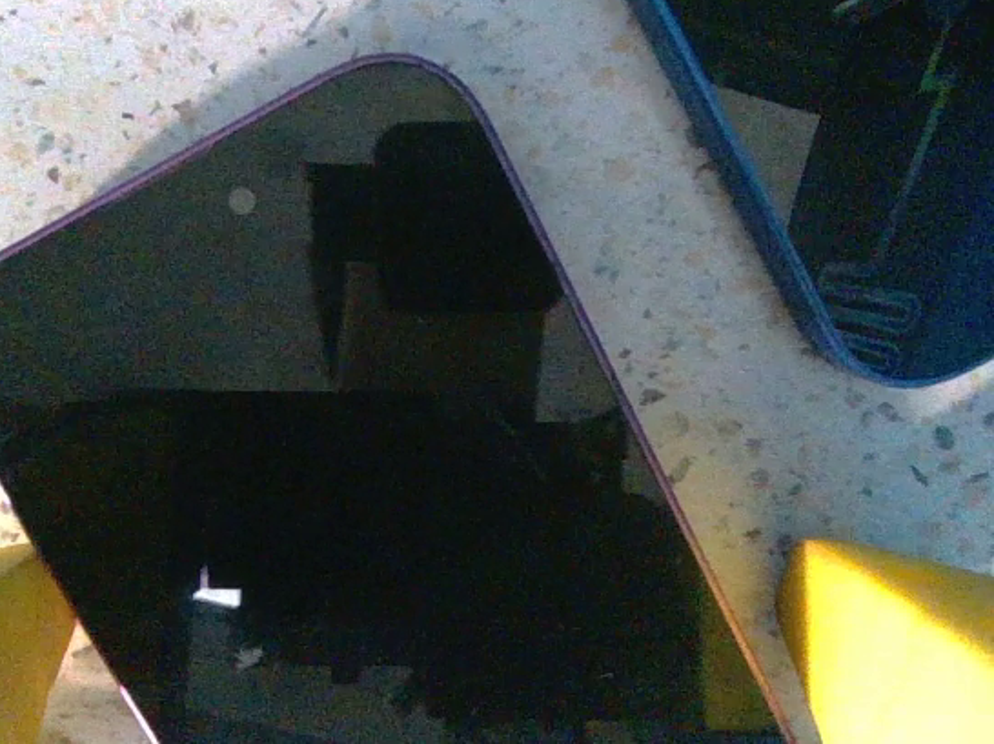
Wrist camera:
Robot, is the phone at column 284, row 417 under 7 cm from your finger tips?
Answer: Yes.
